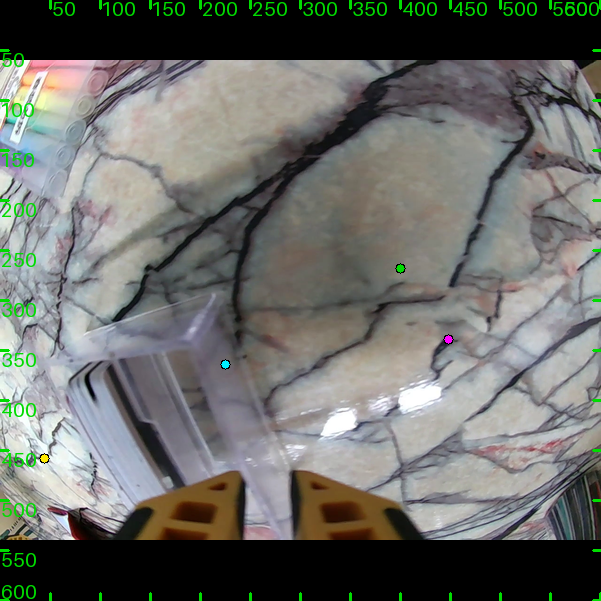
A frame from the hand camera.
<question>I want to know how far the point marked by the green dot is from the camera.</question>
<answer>11 cm</answer>
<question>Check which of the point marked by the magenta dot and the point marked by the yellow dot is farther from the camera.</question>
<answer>the point marked by the yellow dot</answer>
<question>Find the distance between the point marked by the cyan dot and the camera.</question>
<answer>14 cm</answer>
